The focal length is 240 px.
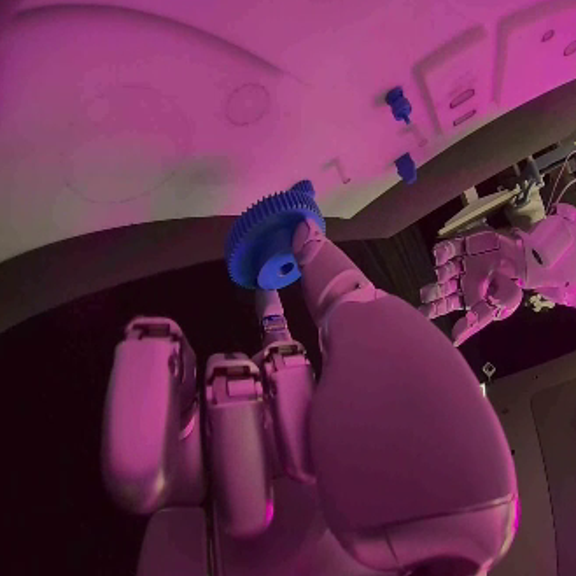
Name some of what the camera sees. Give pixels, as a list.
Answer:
- gear (275, 235)

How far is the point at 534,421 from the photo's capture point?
4.126 feet

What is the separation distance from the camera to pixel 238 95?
4.18 inches

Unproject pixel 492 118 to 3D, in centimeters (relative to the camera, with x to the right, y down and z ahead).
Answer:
(22.1, -17.0, 18.2)

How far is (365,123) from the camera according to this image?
0.535 ft

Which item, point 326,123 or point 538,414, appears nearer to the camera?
point 326,123

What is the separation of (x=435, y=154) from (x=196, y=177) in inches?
10.96

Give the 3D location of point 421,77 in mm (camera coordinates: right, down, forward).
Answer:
(84, -121, 125)

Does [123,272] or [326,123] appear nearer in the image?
[326,123]

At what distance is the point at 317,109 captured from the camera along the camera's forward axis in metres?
0.14

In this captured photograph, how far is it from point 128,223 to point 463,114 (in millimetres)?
281

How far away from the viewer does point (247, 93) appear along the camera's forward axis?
0.352ft

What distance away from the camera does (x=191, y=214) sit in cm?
17.4

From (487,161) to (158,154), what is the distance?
52.5 centimetres

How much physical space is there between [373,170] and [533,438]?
2.49 metres

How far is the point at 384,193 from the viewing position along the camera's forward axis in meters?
0.33

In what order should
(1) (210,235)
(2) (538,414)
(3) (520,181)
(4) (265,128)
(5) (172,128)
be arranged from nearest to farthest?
(5) (172,128)
(4) (265,128)
(1) (210,235)
(3) (520,181)
(2) (538,414)

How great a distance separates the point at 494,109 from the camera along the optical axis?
0.16 metres
